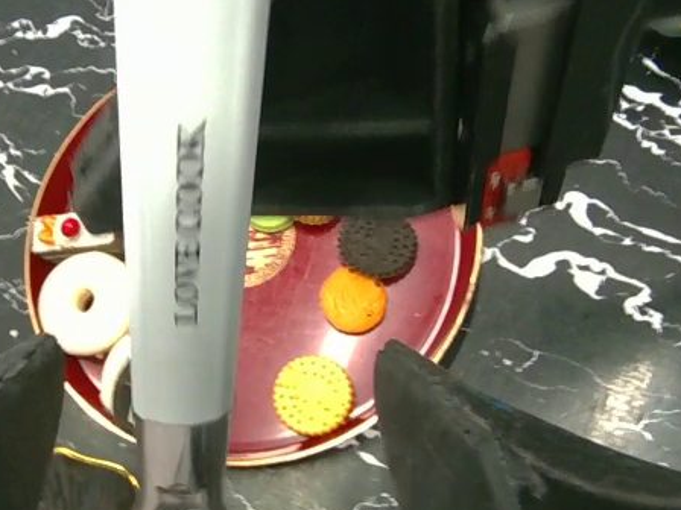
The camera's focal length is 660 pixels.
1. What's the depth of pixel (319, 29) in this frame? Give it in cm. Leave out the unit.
11.6
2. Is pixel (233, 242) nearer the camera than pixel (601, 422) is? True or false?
True.
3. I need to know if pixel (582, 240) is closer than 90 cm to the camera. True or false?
True.
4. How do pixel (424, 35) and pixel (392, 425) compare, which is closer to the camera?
pixel (424, 35)
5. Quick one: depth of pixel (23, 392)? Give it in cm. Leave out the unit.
11.3
